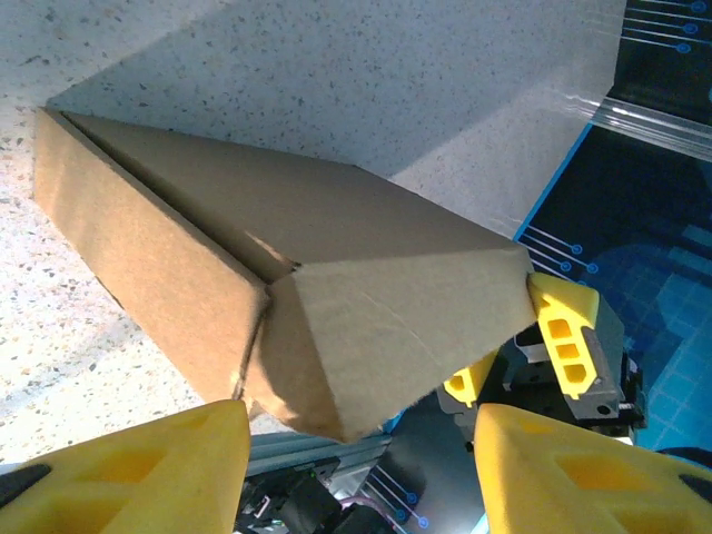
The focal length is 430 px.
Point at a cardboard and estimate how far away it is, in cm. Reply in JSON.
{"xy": [392, 292], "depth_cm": 12.6}
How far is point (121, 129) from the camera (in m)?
0.18
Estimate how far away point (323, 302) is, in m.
0.10
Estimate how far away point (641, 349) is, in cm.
69.3
